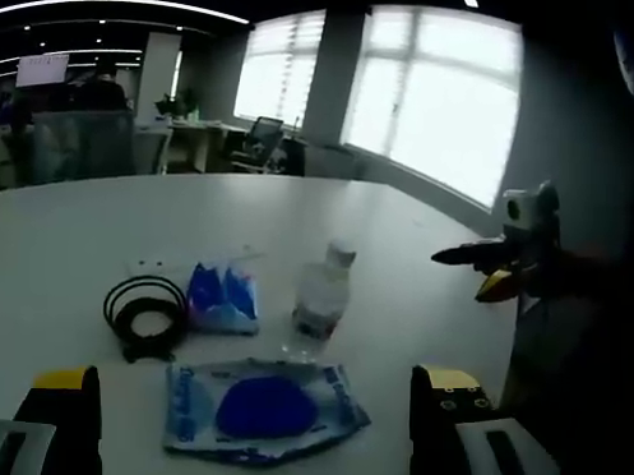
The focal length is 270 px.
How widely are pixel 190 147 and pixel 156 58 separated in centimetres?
244.0

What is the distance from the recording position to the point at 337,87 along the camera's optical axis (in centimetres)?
280.4

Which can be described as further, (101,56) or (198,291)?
(101,56)

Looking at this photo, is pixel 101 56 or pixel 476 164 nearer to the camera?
pixel 476 164

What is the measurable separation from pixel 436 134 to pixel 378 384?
91.10 inches

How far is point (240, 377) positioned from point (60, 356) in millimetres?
247

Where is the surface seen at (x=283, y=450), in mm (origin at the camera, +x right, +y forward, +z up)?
(-23, 218, -221)

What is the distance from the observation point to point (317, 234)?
0.726 meters

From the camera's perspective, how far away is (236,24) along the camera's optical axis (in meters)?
4.033

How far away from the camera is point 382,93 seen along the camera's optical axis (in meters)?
2.446

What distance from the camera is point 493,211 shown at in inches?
70.95

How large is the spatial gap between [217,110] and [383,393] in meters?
5.643

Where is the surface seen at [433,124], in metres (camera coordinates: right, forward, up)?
(1.079, 2.122, 0.989)

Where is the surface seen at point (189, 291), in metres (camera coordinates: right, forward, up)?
(-0.193, 0.375, -0.084)

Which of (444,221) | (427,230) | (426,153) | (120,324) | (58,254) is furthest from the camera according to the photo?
(426,153)

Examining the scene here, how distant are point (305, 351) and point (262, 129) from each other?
2946 millimetres

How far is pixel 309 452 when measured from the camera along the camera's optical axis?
22.8cm

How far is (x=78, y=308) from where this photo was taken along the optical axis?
279mm

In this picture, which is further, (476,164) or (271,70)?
(271,70)

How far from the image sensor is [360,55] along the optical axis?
2.484 m

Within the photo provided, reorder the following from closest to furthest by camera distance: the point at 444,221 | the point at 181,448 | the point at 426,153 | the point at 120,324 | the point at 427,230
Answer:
the point at 181,448 → the point at 120,324 → the point at 427,230 → the point at 444,221 → the point at 426,153

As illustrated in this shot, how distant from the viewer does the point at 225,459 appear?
19.3 centimetres

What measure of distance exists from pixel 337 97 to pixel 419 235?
2457 millimetres
